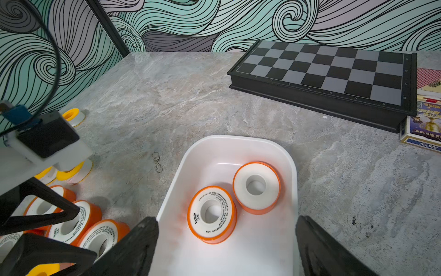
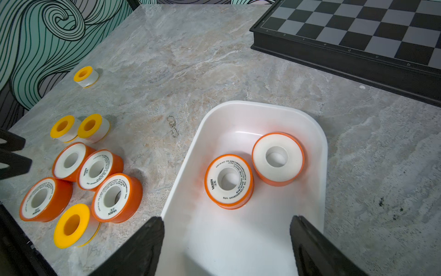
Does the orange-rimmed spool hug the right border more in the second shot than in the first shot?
no
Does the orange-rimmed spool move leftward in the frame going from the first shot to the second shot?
yes
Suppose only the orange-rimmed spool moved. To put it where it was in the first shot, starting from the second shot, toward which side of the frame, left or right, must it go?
right
